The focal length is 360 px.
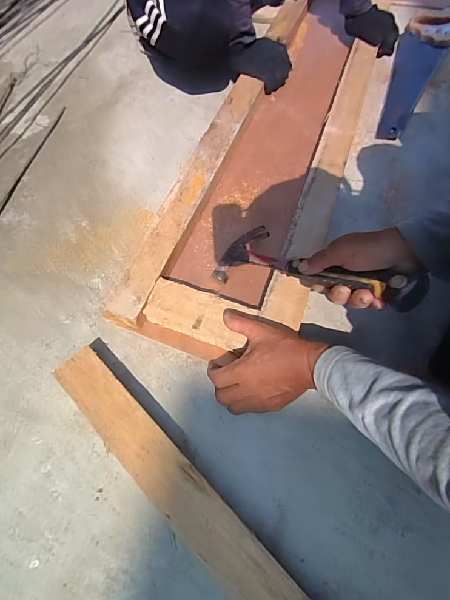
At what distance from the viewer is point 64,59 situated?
0.90 meters

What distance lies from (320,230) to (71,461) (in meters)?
0.46

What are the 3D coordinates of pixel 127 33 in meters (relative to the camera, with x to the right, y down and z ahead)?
(-0.285, -0.773, 0.940)

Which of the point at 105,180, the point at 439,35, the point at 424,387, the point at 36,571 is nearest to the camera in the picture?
the point at 424,387

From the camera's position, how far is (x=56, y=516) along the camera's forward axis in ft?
1.37

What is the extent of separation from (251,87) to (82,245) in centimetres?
48.5

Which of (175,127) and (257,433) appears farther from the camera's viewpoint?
(175,127)

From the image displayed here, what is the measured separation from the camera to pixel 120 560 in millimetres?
407

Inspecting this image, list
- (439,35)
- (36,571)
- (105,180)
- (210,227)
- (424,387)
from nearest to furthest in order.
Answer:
(424,387) → (36,571) → (210,227) → (105,180) → (439,35)

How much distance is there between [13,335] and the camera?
50.9cm

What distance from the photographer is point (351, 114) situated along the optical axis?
68.0 centimetres

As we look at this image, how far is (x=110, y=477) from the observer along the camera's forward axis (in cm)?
43.9

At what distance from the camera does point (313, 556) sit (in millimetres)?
418

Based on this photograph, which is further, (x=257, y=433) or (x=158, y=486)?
(x=257, y=433)

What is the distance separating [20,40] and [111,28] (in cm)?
26.4

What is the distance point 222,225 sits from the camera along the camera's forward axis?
0.60 m

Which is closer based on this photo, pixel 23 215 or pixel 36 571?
pixel 36 571

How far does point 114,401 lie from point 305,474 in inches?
9.65

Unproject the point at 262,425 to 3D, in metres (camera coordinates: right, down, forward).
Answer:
(0.045, 0.156, 0.474)

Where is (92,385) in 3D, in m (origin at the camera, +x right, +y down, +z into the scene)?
(-0.170, 0.104, 0.449)

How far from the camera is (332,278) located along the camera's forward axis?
1.363ft

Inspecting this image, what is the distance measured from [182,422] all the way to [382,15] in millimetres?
975

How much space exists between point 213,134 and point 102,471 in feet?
1.91
